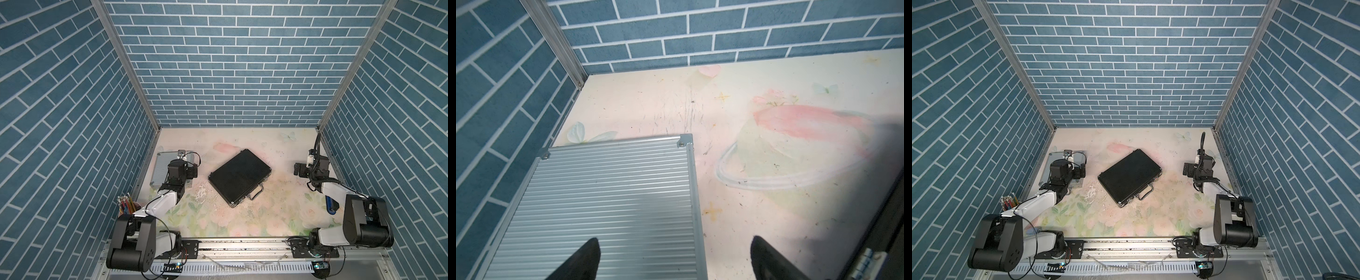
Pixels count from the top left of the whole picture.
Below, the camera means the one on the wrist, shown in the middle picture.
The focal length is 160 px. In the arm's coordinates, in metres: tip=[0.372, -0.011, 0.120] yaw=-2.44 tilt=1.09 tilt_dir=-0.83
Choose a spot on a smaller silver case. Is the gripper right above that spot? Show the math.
Smaller silver case: pixel (605, 198)
Spot straight below the gripper: (684, 247)
Error right in the picture ≈ -0.108 m
Error up in the picture ≈ 0.055 m
Picture right, in the arm's axes = (cos(yaw), sin(yaw)) = (cos(-2.44), sin(-2.44)) = (-0.764, -0.645)
Picture up, in the arm's axes = (-sin(yaw), cos(yaw)) = (0.645, -0.764)
Move = error right × picture right + error up × picture up = -0.108 × (-0.764, -0.645) + 0.055 × (0.645, -0.764) = (0.118, 0.028) m
Goal = tip + move = (0.372, -0.011) + (0.118, 0.028) = (0.490, 0.017) m
Distance to move = √(0.118² + 0.028²) = 0.121 m
Lined up (within 0.02 m)? 0.121 ≥ 0.02, so no
